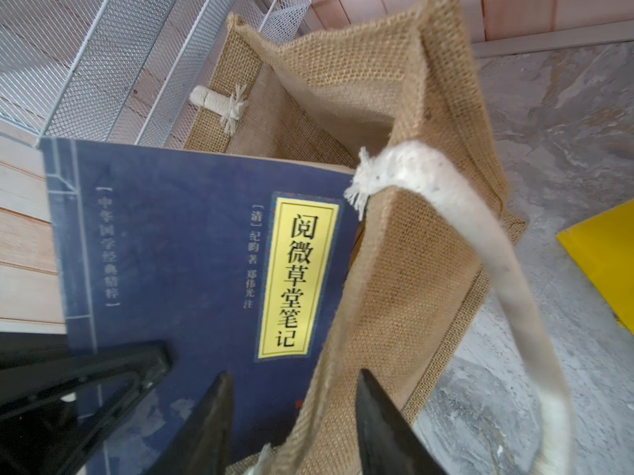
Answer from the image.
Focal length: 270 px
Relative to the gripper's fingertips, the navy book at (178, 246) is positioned 5.2 cm to the left, 3.3 cm up and 3.6 cm forward.
